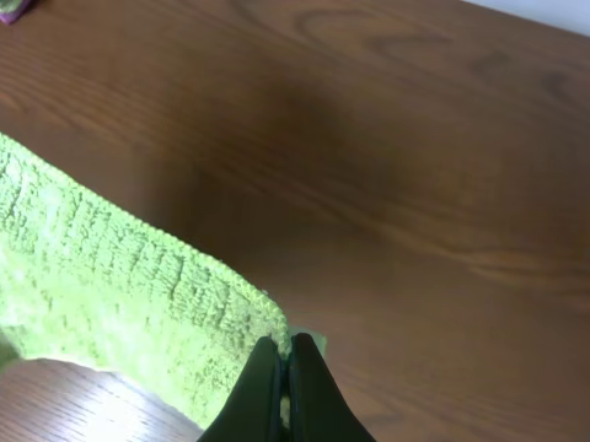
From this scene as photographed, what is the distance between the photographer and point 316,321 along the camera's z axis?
449mm

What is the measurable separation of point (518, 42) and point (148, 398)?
0.630 metres

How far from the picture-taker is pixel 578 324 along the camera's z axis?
45.2cm

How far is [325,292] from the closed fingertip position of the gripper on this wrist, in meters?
0.366

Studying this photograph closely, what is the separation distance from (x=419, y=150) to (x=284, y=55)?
0.212 metres

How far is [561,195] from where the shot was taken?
0.483m

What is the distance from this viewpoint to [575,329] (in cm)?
45.1

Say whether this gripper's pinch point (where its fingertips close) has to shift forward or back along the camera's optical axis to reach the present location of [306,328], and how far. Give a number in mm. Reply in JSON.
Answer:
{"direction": "forward", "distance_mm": 353}

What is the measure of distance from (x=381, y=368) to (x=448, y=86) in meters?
0.355

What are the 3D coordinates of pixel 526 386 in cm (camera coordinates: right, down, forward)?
(24.9, 17.8, 43.7)

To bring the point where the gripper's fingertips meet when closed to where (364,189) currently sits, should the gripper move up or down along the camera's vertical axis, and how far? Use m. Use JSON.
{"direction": "up", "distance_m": 0.072}

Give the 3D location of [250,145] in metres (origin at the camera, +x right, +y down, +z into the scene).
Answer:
(-0.056, -0.094, 0.492)

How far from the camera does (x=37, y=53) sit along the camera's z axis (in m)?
0.517

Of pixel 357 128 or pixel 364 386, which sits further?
pixel 357 128

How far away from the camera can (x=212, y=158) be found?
488 mm

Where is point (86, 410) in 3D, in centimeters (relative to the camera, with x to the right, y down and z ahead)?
(-22.9, 20.9, 42.6)

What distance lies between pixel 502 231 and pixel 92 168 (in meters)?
0.499

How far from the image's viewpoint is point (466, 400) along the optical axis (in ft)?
1.423

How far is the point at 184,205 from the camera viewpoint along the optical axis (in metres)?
0.475

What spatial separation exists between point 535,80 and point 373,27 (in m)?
0.217

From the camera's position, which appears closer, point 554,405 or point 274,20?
point 554,405

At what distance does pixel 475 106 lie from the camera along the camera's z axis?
0.507 meters

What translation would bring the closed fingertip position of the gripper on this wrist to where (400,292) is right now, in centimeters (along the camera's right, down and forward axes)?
(12.3, 4.7, 36.2)

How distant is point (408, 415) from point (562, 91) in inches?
17.26

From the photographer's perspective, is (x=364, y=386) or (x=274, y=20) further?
(x=274, y=20)
